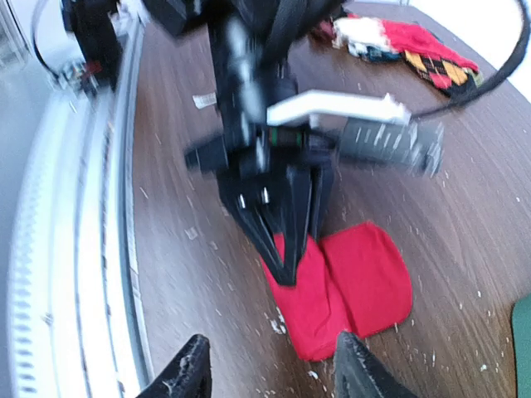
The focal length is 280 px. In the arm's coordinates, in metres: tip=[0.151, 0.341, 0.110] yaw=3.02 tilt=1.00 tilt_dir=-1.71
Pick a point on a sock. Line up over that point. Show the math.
Sock: pixel (312, 307)
Where the gripper would land: (270, 356)
Offset right in the picture ≈ 0.026 m
Offset up in the picture ≈ 0.028 m
Picture right, in the arm's axes = (cos(yaw), sin(yaw)) = (cos(3.02), sin(3.02)) = (-0.993, 0.121)
Picture up, in the arm's axes = (-sin(yaw), cos(yaw)) = (-0.121, -0.993)
Move = offset right · picture right + offset up · picture up = 0.026 · (-0.993, 0.121) + 0.028 · (-0.121, -0.993) = (-0.029, -0.025) m
Goal = tip + move = (0.151, 0.341) + (-0.029, -0.025) = (0.122, 0.316) m
Distance to move = √((-0.029)² + (-0.025)²) = 0.038 m
Lined up already (within 0.02 m)? 0.038 ≥ 0.02, so no
